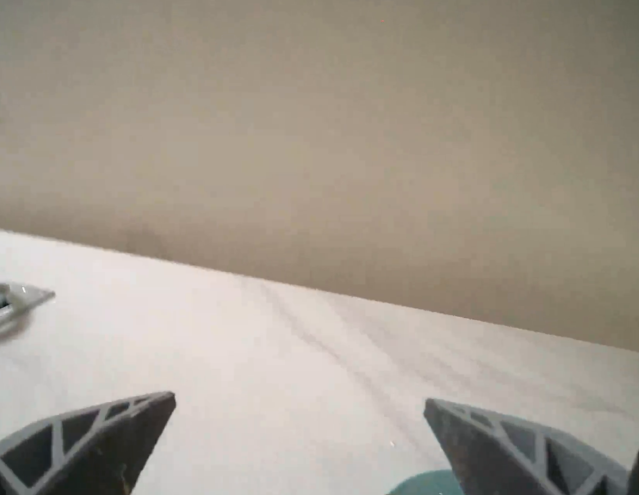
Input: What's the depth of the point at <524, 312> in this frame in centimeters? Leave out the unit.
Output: 107.0
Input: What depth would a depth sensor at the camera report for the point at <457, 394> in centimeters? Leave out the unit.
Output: 52.9
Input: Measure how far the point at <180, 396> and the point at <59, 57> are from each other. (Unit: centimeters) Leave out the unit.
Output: 95.5
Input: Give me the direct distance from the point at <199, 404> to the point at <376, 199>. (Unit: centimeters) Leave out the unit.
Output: 71.6
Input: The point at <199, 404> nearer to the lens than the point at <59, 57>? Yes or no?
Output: yes
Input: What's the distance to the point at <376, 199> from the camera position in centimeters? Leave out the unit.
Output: 98.3
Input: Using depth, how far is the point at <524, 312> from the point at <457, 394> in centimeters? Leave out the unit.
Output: 67.1
